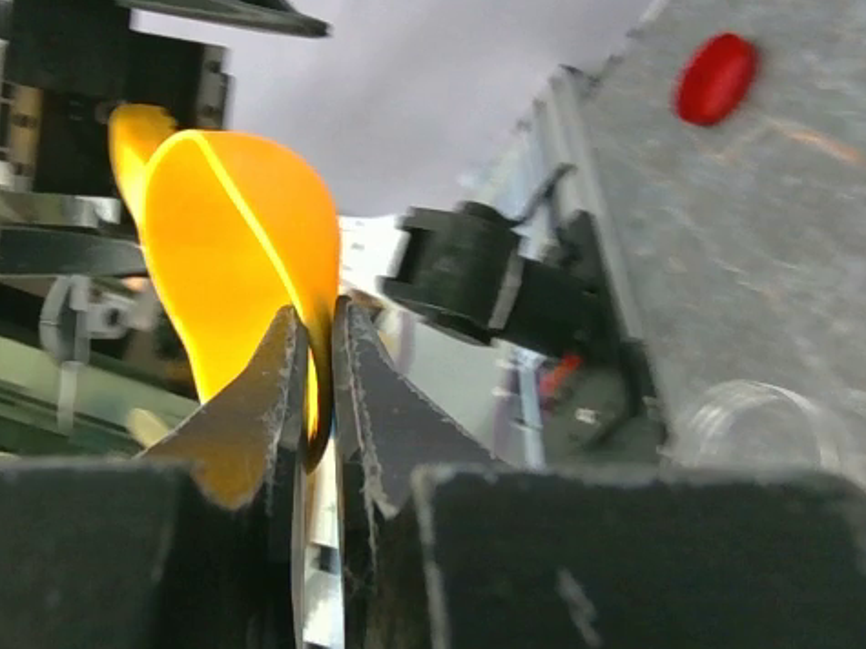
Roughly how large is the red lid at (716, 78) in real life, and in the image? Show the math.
Physical span ≈ 6.2 cm
Edges: (694, 123), (738, 35)
Apparent span = √((738 - 694)² + (123 - 35)²) = 98 px
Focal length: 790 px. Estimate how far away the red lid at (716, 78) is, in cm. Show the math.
Depth = focal length · physical span / apparent span = 790 · 6.2 / 98 = 50.0 cm
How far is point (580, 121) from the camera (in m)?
0.710
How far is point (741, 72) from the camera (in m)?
0.502
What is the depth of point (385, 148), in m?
0.873
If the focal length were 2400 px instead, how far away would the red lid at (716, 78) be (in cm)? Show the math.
Depth = focal length · physical span / apparent span = 2400 · 6.2 / 98 = 151.8 cm
